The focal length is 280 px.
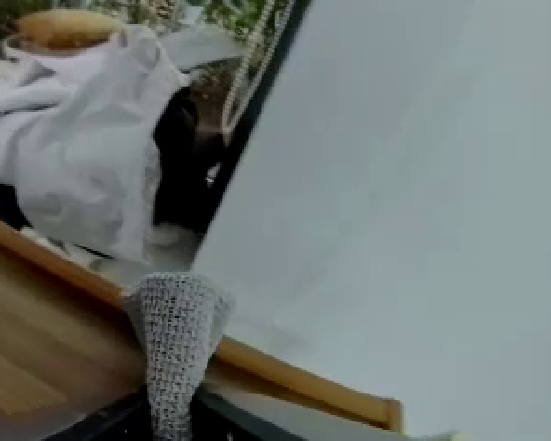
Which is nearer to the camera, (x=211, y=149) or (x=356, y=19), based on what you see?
(x=356, y=19)

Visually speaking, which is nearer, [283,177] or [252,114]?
[283,177]

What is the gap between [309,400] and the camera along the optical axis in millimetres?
133

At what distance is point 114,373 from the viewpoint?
0.332ft

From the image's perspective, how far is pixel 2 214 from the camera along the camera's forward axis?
33.4 centimetres

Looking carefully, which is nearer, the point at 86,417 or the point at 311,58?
the point at 86,417

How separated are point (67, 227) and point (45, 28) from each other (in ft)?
4.03

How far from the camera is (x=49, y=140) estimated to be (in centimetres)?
24.0

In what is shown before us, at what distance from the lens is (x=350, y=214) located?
280 millimetres

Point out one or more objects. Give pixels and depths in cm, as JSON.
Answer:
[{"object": "cloth", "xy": [175, 334], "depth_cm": 8.3}]

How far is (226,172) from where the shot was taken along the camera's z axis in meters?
0.52

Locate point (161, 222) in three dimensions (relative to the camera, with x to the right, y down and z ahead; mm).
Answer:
(-197, 1, 467)

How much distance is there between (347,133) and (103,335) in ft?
0.73

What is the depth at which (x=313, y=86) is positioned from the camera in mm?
212

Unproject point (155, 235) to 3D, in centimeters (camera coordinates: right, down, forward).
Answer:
(-20.9, 2.5, 46.6)

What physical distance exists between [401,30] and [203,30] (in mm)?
619

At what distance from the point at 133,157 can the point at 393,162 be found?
0.793 feet

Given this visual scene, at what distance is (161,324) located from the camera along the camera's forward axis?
0.274 feet
